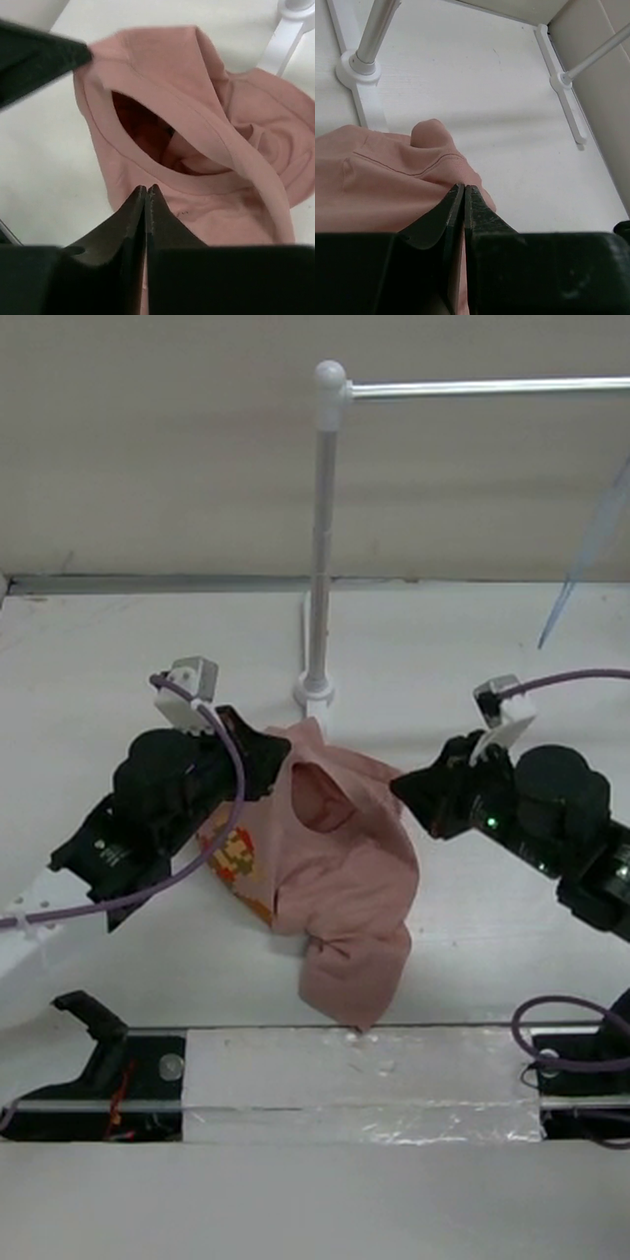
jaw tip to the open collar at (164, 137) distance: 245 mm
